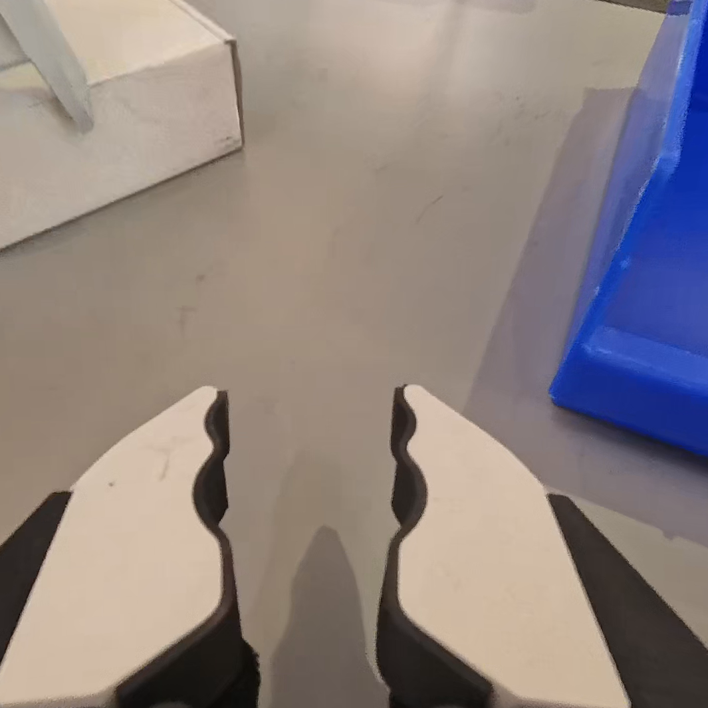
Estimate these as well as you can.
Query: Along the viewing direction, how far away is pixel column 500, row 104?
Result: 14.1 inches.
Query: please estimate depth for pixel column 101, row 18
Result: 10.7 inches.
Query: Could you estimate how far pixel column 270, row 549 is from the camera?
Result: 6.7 inches.
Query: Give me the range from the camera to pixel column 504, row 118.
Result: 13.7 inches.
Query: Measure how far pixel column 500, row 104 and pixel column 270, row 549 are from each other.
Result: 12.0 inches.
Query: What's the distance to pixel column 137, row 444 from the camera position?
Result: 3.9 inches.
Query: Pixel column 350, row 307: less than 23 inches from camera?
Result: Yes.
